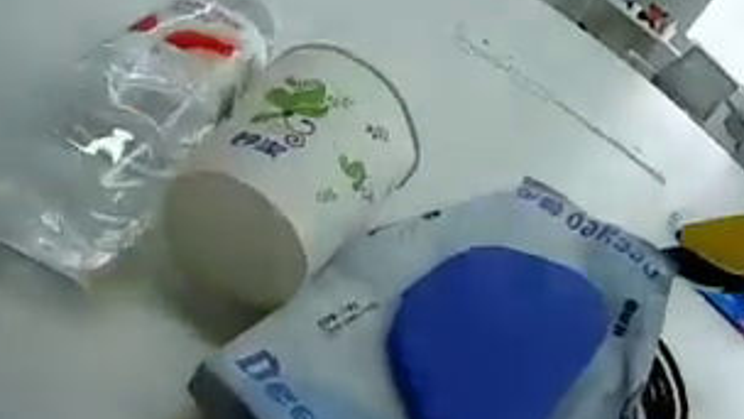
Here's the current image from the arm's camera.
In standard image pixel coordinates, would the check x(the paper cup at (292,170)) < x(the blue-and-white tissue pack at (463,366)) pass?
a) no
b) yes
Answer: b
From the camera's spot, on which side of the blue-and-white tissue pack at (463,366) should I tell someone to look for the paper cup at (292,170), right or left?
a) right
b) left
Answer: b
